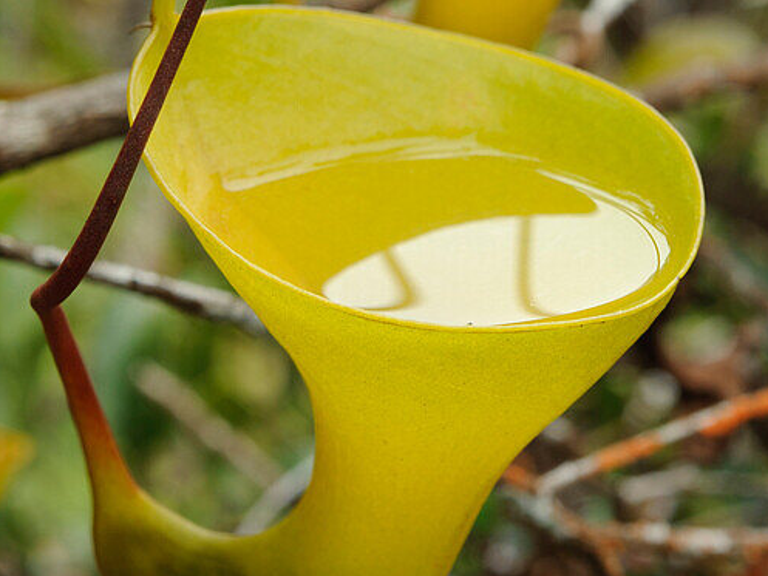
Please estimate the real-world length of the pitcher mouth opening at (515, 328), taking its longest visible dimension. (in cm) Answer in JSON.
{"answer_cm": 6.0}

